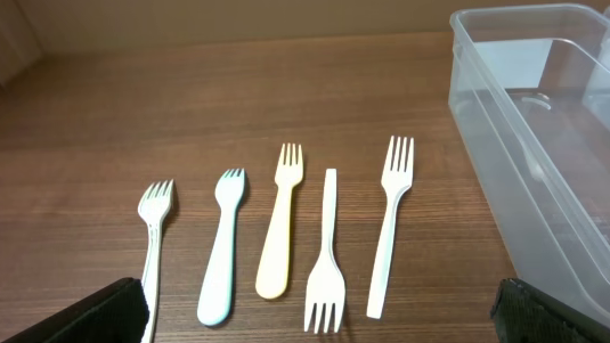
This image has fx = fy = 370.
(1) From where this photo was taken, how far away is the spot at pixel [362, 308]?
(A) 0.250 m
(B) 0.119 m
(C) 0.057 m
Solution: (A) 0.250 m
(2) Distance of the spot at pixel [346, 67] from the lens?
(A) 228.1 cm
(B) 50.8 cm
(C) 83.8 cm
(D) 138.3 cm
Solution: (B) 50.8 cm
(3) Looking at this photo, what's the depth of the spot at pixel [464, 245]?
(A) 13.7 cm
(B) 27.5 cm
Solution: (B) 27.5 cm
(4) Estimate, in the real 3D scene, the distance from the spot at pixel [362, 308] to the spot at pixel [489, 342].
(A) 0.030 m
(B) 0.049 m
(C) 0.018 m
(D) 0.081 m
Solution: (D) 0.081 m
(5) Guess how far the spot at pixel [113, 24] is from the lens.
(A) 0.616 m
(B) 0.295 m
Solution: (A) 0.616 m
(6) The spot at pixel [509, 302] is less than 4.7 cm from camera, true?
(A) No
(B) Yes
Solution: (A) No
